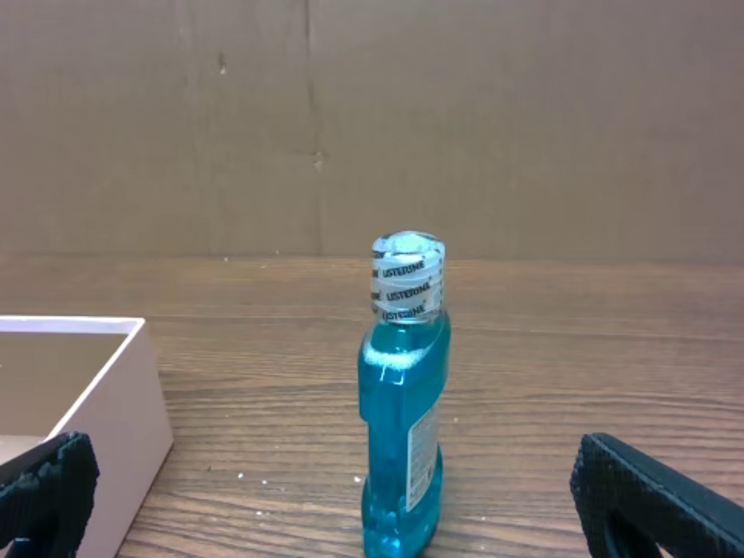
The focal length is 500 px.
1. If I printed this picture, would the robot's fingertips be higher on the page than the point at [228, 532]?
Yep.
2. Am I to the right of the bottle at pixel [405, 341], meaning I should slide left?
Nope.
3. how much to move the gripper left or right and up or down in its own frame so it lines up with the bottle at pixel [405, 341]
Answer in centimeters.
Right: 3.2cm; down: 4.1cm.
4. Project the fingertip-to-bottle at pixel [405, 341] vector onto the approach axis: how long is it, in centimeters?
10.9cm.
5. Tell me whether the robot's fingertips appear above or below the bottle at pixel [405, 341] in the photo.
Below.
